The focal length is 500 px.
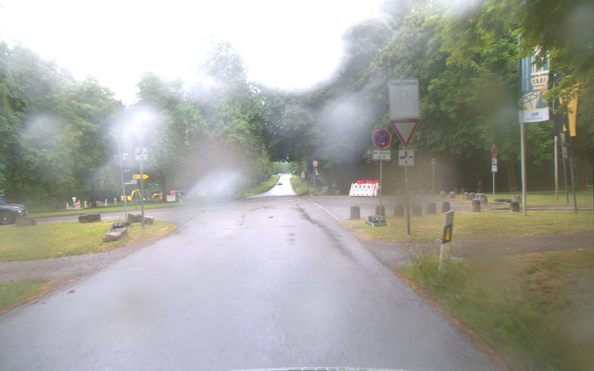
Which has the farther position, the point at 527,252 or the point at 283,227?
the point at 283,227

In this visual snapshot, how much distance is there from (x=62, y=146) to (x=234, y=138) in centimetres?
1541

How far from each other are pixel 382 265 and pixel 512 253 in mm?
3021

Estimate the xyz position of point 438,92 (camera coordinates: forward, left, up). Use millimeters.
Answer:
(44679, -12262, 7654)

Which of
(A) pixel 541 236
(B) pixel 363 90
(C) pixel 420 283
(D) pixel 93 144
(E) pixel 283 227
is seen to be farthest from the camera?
(B) pixel 363 90

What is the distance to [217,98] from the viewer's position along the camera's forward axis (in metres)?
51.8

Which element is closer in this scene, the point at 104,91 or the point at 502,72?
the point at 502,72

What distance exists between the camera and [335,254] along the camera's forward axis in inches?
405

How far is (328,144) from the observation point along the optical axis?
51426mm

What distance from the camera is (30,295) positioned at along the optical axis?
7320mm

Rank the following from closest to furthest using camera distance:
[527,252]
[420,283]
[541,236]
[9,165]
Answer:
[420,283], [527,252], [541,236], [9,165]

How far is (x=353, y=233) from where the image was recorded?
14029 mm

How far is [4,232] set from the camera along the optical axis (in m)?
21.7

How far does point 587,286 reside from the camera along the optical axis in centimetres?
773

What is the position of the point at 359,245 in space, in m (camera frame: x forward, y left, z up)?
(11.37, -1.32, -1.38)

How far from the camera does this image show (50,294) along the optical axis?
25.0 feet

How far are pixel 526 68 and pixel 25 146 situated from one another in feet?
122

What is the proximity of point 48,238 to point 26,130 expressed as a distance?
100 ft

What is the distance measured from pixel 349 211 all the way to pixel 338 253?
451 inches

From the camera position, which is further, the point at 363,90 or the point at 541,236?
the point at 363,90

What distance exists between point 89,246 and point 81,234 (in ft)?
16.3

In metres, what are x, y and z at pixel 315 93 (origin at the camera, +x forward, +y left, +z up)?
(50.56, -1.39, 8.58)

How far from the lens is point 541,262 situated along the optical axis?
9.32 meters
